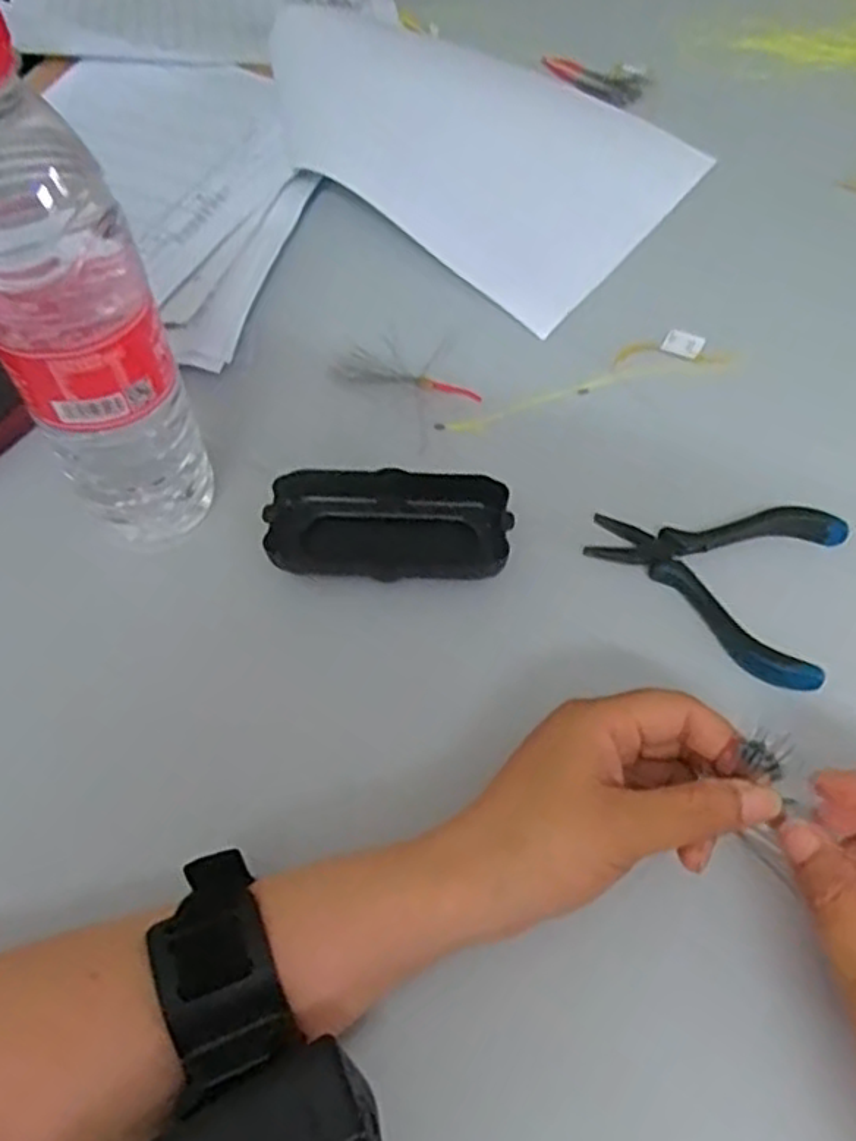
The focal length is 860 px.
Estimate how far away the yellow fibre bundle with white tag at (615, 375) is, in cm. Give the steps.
Edges: (433, 426), (727, 353)
Physical size parallel to the image plane ~ 16.4 cm
Size in pixels = sqrt((727 - 433)**2 + (426 - 353)**2) = 303 px
Depth = focal length * physical size / size in pixels = 860 * 16.4 / 303 = 46.5 cm
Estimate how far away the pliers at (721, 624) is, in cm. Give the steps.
Edges: (585, 546), (836, 546)
Physical size parallel to the image plane ~ 11.6 cm
Size in pixels = 836 - 585 = 251 px
Depth = focal length * physical size / size in pixels = 860 * 11.6 / 251 = 39.7 cm
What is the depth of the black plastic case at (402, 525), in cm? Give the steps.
Edges: (263, 521), (514, 521)
Physical size parallel to the image plane ~ 11.8 cm
Size in pixels = 514 - 263 = 251 px
Depth = focal length * physical size / size in pixels = 860 * 11.8 / 251 = 40.4 cm
